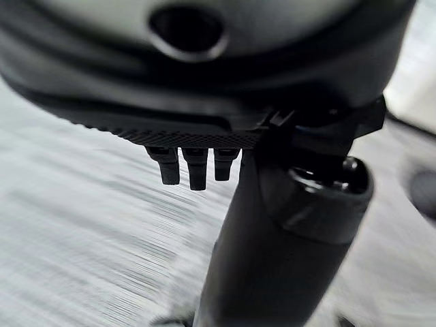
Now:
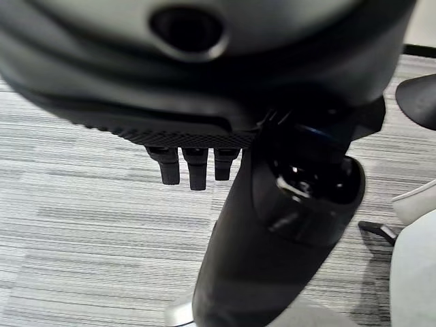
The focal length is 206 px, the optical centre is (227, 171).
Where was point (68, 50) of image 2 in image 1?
on the gripper
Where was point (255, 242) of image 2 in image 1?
on the gripper
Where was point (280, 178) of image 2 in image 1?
moved
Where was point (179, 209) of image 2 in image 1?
[144, 231]
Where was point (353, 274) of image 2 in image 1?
out of view
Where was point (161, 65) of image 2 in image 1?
on the gripper
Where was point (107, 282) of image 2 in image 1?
[40, 283]
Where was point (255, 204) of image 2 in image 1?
on the gripper
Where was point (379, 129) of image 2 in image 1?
on the gripper
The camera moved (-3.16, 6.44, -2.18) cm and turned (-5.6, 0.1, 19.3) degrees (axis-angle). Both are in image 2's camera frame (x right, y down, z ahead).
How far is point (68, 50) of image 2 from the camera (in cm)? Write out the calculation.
Match in image 1: it moves with the camera, so can't triangulate
Estimated depth ≈ 4.5 cm
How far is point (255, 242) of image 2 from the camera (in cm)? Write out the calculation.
Match in image 1: it moves with the camera, so can't triangulate
Estimated depth ≈ 7.2 cm
